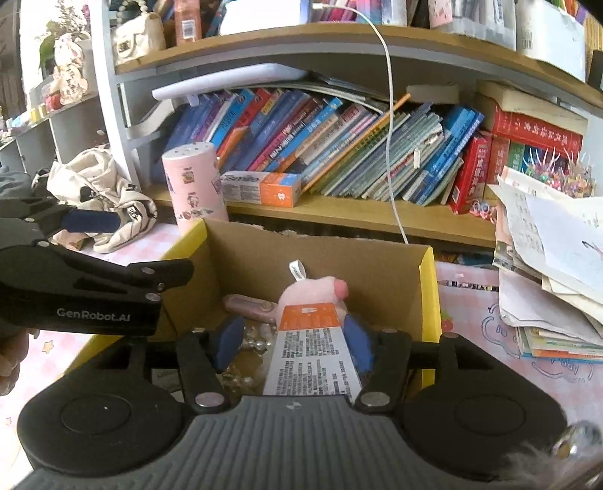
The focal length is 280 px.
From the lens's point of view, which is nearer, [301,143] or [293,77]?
[293,77]

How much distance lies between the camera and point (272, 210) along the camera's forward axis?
470 millimetres

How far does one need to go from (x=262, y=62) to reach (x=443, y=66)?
0.345 meters

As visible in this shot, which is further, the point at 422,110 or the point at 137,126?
the point at 137,126

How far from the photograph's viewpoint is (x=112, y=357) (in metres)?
0.069

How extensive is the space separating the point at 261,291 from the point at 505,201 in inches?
12.77

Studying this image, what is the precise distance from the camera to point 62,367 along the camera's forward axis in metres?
0.262

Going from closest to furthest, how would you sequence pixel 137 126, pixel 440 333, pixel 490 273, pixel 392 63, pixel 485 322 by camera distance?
1. pixel 440 333
2. pixel 485 322
3. pixel 490 273
4. pixel 392 63
5. pixel 137 126

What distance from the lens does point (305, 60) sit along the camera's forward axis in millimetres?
432

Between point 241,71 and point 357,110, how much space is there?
0.192 m

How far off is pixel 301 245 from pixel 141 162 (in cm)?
46.1

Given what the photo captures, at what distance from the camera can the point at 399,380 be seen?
62 mm

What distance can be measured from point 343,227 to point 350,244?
0.739 feet

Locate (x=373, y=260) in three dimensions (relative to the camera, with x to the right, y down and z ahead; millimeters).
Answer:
(79, 9, 262)

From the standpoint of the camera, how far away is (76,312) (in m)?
0.081

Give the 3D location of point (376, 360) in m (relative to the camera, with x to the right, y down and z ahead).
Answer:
(0.025, 0.031, 0.074)

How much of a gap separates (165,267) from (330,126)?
0.371m

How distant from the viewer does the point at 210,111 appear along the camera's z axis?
0.472 m

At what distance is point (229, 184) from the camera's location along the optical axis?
48.5 centimetres

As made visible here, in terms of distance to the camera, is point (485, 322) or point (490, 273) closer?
point (485, 322)

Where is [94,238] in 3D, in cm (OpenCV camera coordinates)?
(-40.1, -2.5, 47.6)

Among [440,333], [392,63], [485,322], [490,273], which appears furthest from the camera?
[392,63]

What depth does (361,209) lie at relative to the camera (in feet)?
1.503
